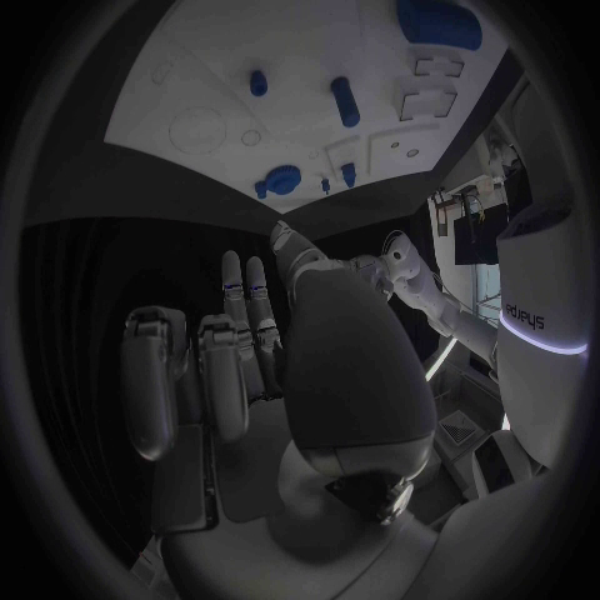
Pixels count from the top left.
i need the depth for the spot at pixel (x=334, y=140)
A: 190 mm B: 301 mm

A: 190 mm

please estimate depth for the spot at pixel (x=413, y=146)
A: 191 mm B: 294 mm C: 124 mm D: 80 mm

A: 191 mm

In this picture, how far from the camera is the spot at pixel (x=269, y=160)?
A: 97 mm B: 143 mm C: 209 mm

C: 209 mm

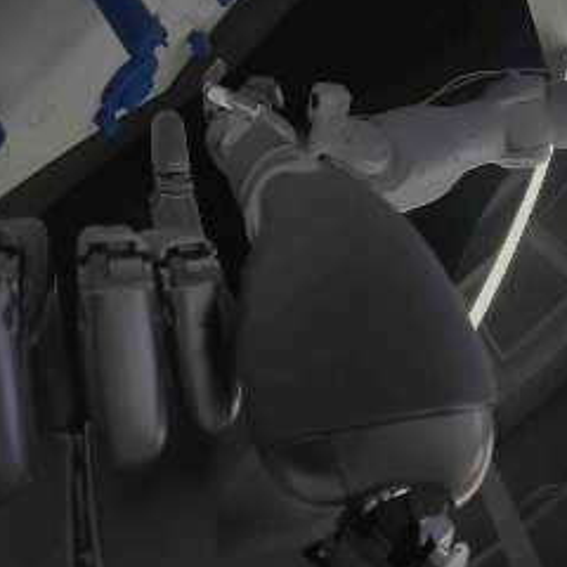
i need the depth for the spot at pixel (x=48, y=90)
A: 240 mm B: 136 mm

B: 136 mm

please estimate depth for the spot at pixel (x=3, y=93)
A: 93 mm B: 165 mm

A: 93 mm

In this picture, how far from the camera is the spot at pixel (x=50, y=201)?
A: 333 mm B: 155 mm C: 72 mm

A: 333 mm

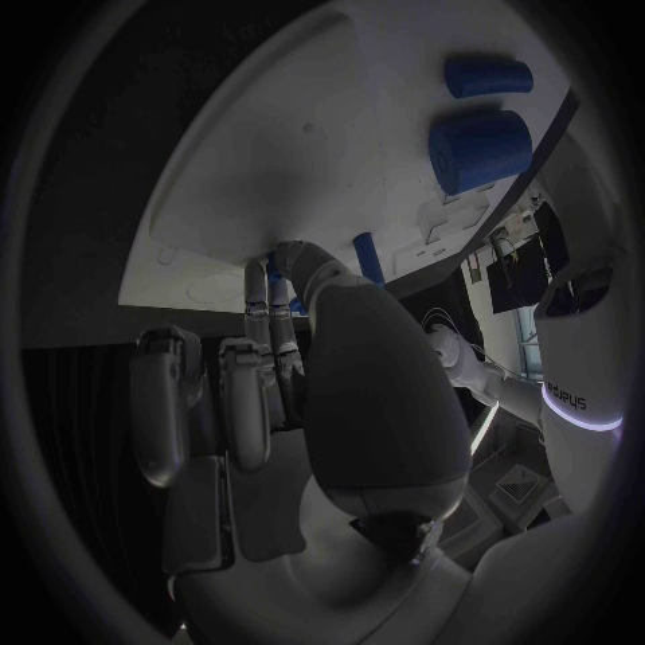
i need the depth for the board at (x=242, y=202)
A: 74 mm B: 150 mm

A: 74 mm

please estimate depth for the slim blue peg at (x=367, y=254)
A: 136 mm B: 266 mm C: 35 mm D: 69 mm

A: 136 mm

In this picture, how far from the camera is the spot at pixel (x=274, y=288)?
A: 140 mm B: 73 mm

A: 140 mm

